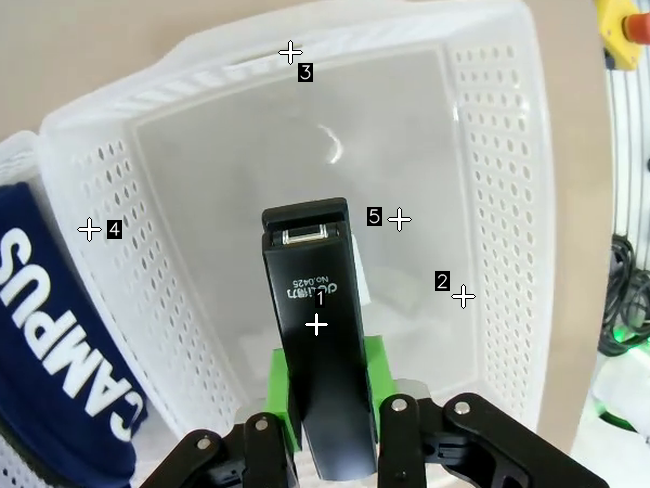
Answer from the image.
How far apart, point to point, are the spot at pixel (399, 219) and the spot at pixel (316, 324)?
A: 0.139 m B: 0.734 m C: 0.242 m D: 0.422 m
A
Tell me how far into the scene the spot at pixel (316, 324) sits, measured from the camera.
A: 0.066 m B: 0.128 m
B
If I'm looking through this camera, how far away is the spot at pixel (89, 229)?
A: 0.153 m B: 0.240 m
A
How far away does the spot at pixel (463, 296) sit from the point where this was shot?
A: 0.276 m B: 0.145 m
A
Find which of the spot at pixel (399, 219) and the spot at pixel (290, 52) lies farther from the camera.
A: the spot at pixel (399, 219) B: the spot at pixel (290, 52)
A
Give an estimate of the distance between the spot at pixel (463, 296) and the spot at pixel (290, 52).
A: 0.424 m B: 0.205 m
B
